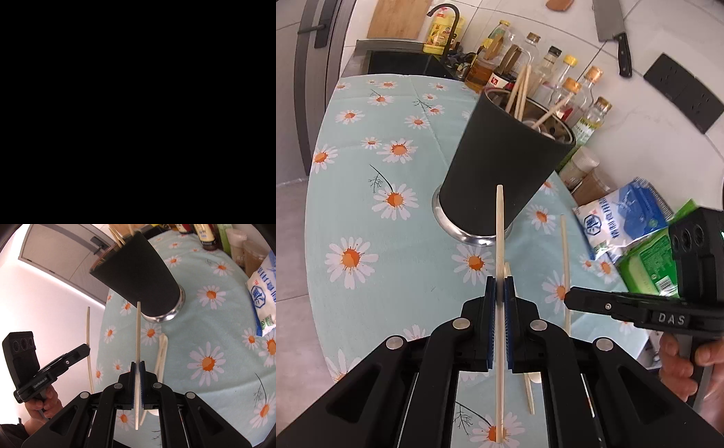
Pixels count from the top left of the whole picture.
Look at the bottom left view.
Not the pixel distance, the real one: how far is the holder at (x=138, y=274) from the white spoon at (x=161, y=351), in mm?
137

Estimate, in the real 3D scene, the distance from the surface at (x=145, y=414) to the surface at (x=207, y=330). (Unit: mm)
192

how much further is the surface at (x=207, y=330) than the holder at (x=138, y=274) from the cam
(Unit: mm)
25

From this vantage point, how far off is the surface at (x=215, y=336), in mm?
143

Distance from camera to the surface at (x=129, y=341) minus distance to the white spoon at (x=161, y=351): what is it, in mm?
66

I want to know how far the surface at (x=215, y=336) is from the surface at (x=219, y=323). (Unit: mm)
25

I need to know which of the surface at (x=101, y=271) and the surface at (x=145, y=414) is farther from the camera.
surface at (x=145, y=414)

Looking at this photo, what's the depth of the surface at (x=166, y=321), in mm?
214

